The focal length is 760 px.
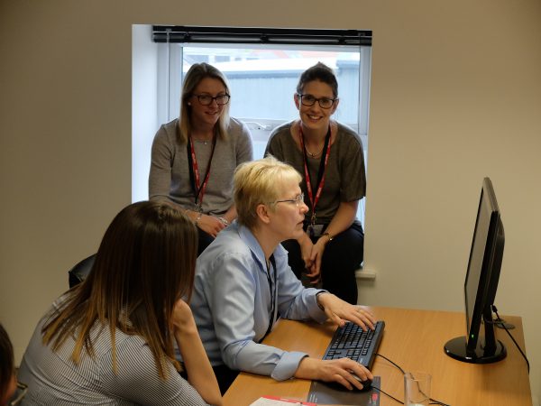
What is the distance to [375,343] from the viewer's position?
7.49 feet

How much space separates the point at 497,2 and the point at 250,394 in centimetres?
250

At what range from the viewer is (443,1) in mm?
3674

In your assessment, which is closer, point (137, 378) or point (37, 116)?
point (137, 378)

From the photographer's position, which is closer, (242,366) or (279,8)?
(242,366)

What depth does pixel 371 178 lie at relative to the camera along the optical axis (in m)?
3.87

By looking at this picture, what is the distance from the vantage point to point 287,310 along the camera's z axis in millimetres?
2633

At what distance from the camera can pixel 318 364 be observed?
2.04 m

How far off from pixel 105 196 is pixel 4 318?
3.13 ft

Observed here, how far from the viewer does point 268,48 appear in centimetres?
437

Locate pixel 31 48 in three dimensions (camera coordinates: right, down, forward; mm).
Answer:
(-1277, -825, 4039)

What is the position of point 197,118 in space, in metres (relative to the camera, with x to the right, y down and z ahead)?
(-0.38, -0.44, 3.92)

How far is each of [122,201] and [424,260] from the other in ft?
5.36

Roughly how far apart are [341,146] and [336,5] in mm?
702

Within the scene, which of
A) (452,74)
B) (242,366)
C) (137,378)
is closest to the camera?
(137,378)

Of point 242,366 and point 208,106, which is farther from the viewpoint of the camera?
point 208,106

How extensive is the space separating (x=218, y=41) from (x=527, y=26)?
1686mm

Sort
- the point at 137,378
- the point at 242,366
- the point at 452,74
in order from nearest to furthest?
the point at 137,378 < the point at 242,366 < the point at 452,74

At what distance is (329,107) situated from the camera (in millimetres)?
3812

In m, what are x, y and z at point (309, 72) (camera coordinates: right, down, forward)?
(0.20, -0.66, 3.82)

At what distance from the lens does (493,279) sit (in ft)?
6.66

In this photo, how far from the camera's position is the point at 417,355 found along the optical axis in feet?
7.43

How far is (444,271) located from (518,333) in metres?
1.43
